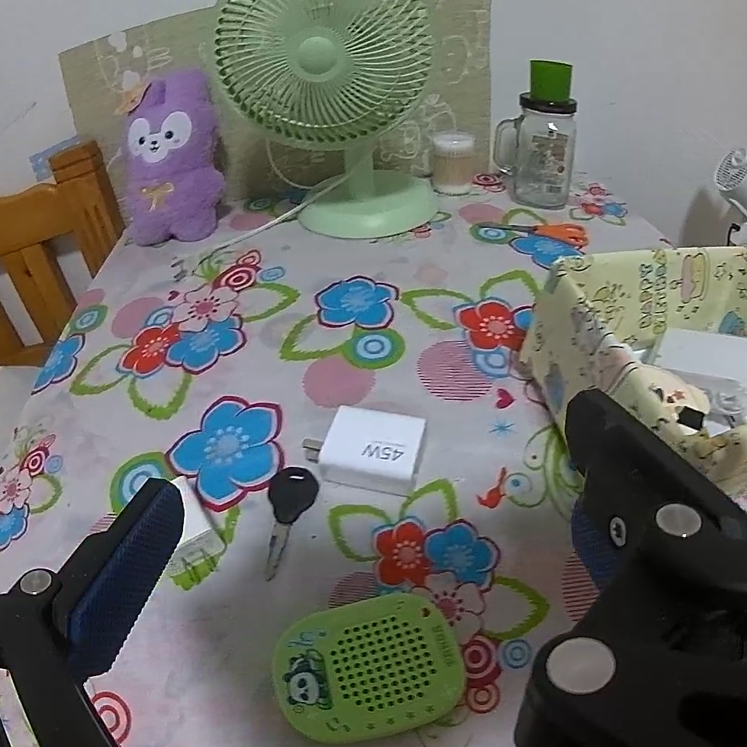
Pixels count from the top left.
The photo places the small white charger located at (371, 451) at a depth of 27 centimeters.
The real-world distance between the small white charger located at (371, 451) and the yellow cartoon-print box located at (587, 320) is approximately 14 centimeters.
A gripper closing on the small white charger located at (371, 451) needs an opening of about 6 centimeters.
From the lens, the yellow cartoon-print box located at (587, 320) is about 23 centimeters away.
